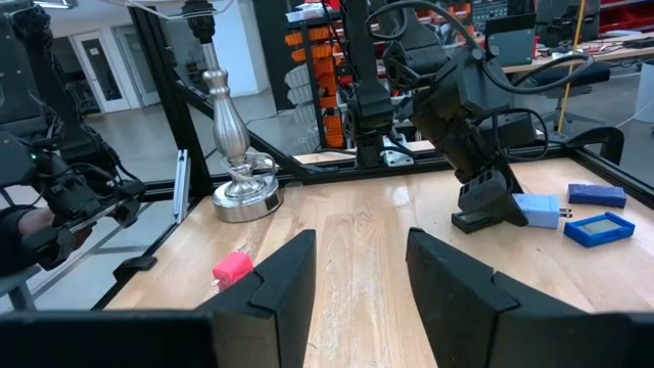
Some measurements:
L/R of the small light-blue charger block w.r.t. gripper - right
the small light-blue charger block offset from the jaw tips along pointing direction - 28.6 centimeters
